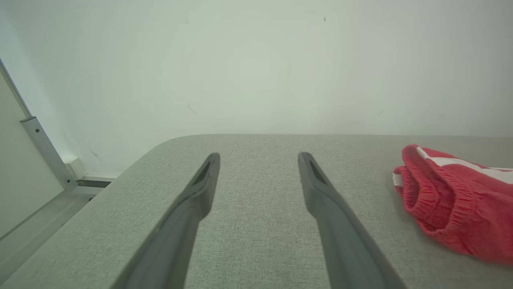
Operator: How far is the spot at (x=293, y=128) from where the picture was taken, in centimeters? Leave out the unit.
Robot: 63.4
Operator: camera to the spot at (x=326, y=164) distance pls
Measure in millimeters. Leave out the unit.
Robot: 329
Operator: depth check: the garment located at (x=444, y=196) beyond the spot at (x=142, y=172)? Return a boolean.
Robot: false
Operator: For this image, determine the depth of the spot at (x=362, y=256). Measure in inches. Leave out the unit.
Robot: 2.4
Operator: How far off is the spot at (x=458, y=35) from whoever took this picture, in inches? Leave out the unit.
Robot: 18.0
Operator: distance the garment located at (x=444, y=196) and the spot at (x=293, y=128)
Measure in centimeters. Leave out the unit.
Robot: 46.1
